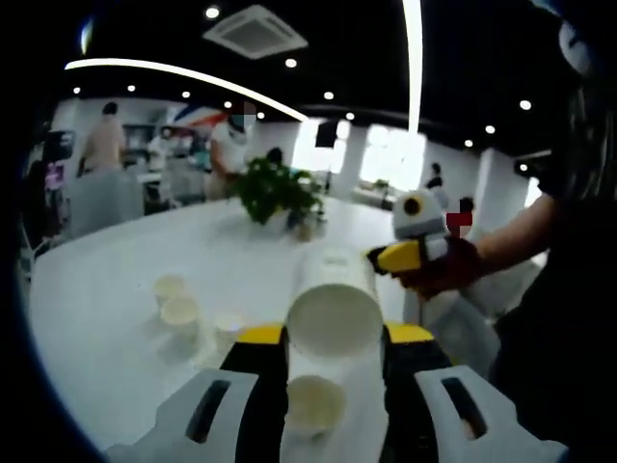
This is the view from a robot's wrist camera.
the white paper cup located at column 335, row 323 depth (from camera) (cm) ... 10.3
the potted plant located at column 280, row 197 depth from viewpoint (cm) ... 75.5
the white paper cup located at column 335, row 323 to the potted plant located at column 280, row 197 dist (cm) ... 70.9
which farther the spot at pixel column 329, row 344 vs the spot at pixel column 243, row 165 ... spot at pixel column 243, row 165
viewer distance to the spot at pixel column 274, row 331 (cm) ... 10.2
